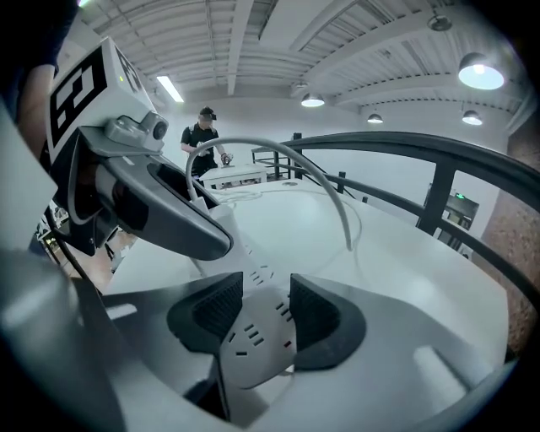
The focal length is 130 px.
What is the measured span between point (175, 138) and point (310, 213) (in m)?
4.242

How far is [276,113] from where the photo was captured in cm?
318.8

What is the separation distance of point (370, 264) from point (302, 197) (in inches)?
10.73

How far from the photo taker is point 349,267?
0.142m

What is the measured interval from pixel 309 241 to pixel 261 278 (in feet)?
0.336

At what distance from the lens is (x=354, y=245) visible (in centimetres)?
17.8

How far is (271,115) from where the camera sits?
10.466 feet

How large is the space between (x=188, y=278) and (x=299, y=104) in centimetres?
466.6

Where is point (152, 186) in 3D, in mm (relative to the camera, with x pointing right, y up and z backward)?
(-65, 15, -55)

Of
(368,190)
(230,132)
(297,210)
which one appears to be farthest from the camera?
(230,132)

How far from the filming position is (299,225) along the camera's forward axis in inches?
9.49

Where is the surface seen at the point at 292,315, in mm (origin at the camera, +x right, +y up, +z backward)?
(22, -96, -99)

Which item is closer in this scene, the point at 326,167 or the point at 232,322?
the point at 232,322

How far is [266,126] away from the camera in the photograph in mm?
3309

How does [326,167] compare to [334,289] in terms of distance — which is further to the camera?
[326,167]

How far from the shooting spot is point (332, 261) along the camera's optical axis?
0.156 m

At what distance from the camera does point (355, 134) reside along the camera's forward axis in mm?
411
